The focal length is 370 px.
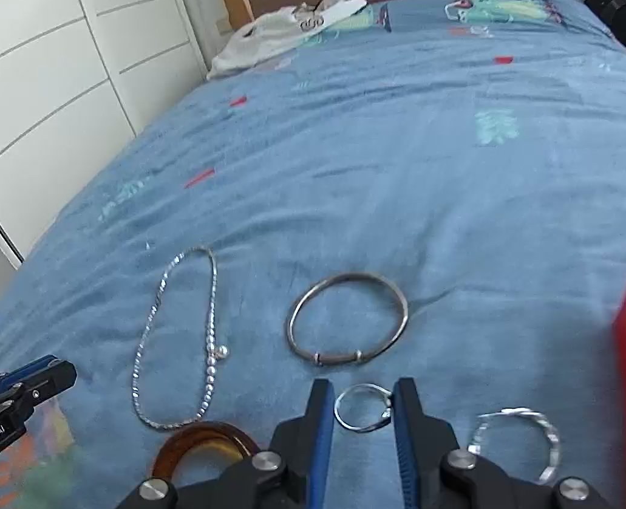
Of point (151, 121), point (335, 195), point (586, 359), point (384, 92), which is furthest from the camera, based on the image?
point (151, 121)

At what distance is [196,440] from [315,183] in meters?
0.24

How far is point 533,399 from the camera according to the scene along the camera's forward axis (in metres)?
0.13

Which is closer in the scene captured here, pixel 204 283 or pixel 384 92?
pixel 204 283

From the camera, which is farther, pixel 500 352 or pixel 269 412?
pixel 269 412

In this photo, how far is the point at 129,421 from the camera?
20.4 cm

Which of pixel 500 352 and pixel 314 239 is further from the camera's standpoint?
pixel 314 239

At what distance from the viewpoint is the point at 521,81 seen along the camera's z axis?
44.1 centimetres

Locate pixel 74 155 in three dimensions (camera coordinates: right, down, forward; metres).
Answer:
(-0.830, -0.356, 1.069)

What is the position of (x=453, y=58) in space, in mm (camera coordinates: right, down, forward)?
(249, -377, 597)

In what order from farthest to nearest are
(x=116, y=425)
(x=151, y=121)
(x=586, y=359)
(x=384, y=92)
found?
(x=151, y=121), (x=384, y=92), (x=116, y=425), (x=586, y=359)

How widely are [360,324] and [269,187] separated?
19.9cm

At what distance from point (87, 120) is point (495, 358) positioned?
1422 millimetres

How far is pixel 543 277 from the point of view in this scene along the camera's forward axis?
180 millimetres

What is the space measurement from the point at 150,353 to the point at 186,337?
32 millimetres

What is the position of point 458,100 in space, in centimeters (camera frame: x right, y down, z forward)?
(17.7, -20.1, 42.0)

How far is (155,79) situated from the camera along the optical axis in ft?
4.67

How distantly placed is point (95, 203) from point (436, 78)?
60.8 centimetres

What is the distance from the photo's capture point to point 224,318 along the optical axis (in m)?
0.24

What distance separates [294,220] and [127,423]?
0.20m

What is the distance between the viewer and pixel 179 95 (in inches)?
62.61

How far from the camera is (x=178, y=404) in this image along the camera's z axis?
0.20 meters

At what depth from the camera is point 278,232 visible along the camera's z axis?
0.957 ft
